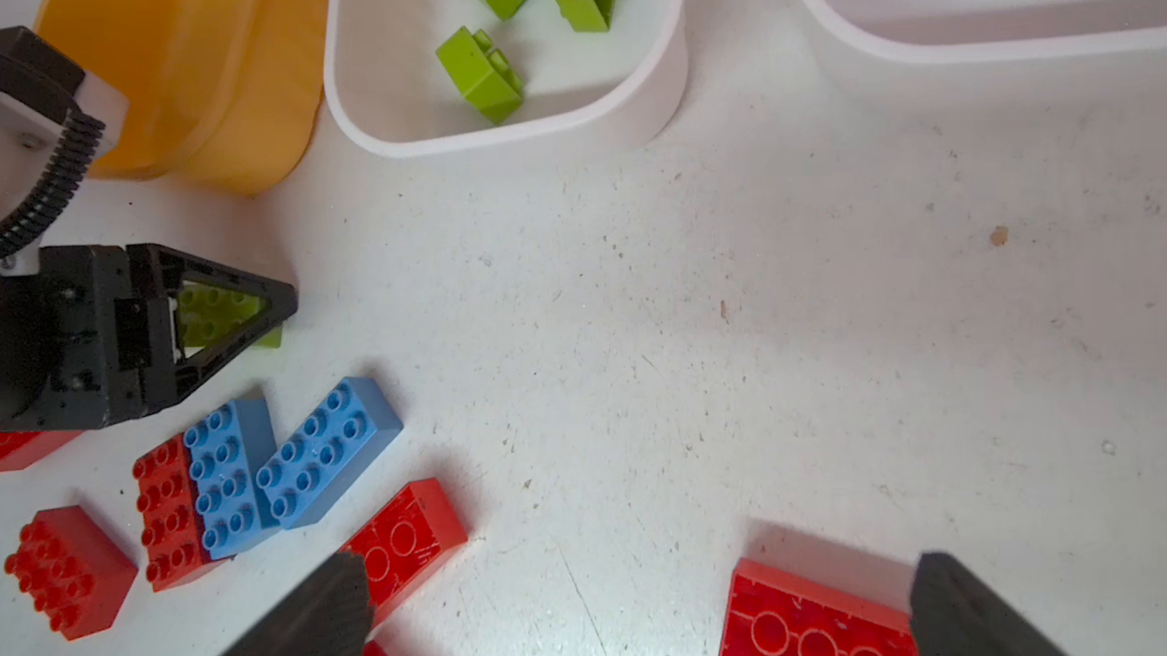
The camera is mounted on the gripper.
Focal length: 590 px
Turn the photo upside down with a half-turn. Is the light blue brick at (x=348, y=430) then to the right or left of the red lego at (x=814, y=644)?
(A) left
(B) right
(B) right

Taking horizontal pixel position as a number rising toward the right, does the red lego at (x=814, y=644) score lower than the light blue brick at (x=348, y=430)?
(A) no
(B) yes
(A) no

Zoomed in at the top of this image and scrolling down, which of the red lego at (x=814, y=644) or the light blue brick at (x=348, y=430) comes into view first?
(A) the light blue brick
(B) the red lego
(A) the light blue brick

